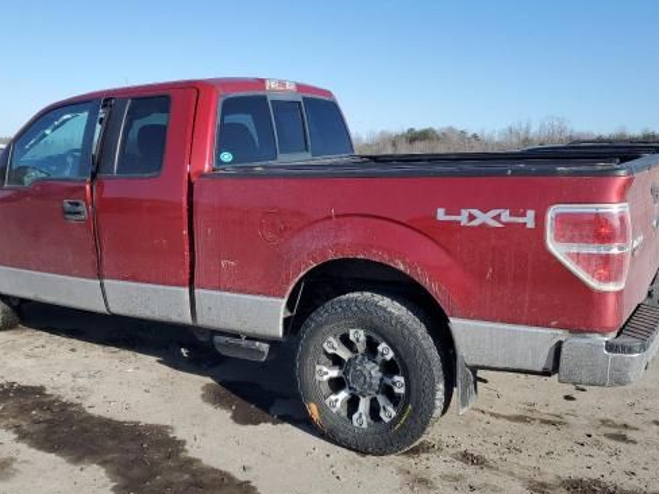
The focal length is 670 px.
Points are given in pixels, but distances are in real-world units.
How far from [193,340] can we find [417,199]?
3302 mm

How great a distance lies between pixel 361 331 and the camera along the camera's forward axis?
381 centimetres

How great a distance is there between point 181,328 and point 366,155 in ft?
8.02

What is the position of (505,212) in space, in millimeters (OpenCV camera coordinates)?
(852, -165, 3286)

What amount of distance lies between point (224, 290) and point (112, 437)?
3.77 feet

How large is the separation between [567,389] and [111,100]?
13.1ft

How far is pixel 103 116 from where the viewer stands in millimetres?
4979

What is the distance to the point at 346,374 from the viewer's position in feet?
12.8

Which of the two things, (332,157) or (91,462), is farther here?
(332,157)

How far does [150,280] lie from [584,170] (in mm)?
2872

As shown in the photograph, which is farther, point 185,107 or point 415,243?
point 185,107

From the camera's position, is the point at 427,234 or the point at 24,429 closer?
the point at 427,234

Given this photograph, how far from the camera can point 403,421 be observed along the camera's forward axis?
370cm

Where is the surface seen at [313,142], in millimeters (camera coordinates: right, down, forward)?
(-129, -858, 5563)

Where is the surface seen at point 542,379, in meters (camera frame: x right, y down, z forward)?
(1.63, 1.02, 5.18)

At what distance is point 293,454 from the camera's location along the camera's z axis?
3.93 meters

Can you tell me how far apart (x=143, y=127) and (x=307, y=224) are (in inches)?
64.4

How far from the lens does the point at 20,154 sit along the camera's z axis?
18.6ft

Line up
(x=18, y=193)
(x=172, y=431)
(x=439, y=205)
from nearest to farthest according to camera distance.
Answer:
(x=439, y=205), (x=172, y=431), (x=18, y=193)

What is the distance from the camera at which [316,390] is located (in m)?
3.96

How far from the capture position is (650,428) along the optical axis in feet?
14.1

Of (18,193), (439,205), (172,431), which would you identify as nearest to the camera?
(439,205)

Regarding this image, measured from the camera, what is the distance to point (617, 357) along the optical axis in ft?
10.5
